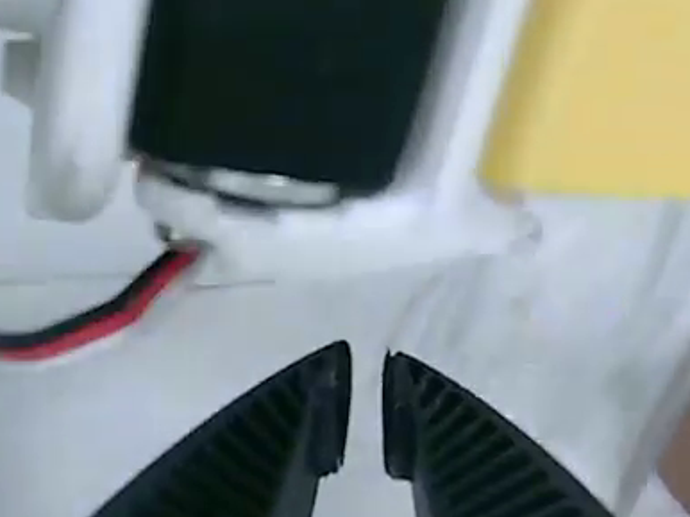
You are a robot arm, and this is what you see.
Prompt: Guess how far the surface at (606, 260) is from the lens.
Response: Looking through the camera, the surface at (606, 260) is about 37.3 centimeters away.

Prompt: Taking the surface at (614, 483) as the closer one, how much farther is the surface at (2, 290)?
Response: From the camera, the surface at (2, 290) is more distant than the surface at (614, 483) by 7.6 centimeters.

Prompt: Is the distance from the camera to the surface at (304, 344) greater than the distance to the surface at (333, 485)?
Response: yes

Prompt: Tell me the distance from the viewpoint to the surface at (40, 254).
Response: The camera sees the surface at (40, 254) at a depth of 36.9 centimeters.

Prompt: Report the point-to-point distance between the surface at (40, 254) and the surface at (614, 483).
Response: Measured in 3D, the distance from the surface at (40, 254) to the surface at (614, 483) is 25.9 centimeters.

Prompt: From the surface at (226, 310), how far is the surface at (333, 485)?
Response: From the surface at (226, 310) to the surface at (333, 485) it is 9.8 centimeters.

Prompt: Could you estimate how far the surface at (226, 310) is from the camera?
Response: Along the camera's viewing axis, the surface at (226, 310) is 33.9 centimeters out.

